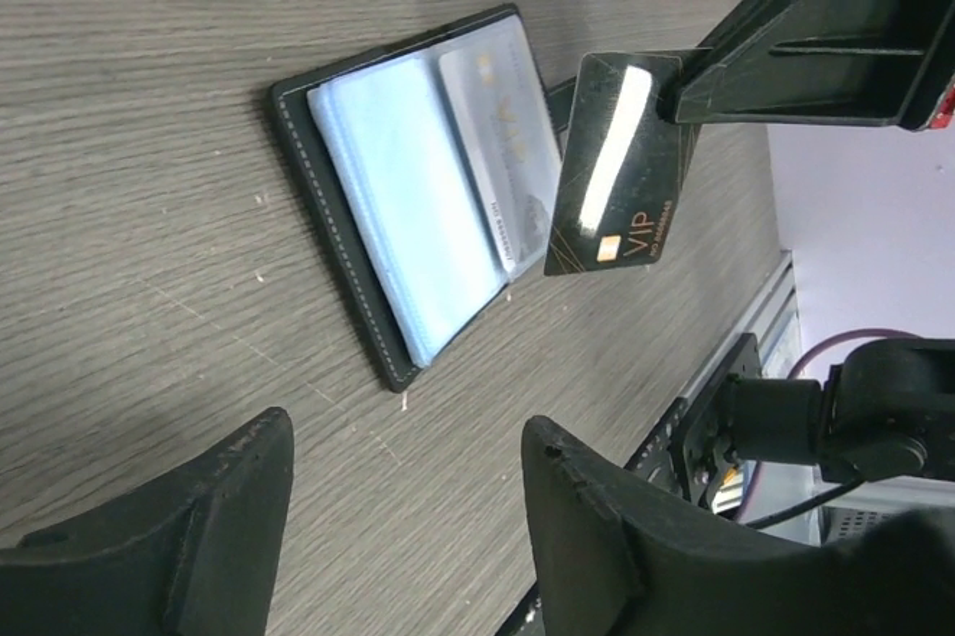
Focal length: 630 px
Operator: Pulling a string tight with the dark credit card at (x=625, y=147) as the anchor and the wallet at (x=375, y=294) as the far end, which way does it stretch in the image, left or right?
Robot: Left
Operator: Which side of the frame, left or right, holds the dark credit card at (x=625, y=147)?
Robot: Right
Operator: After rotating the image 180 degrees, would the wallet be shown higher than the dark credit card at (x=625, y=147)?
Robot: Yes
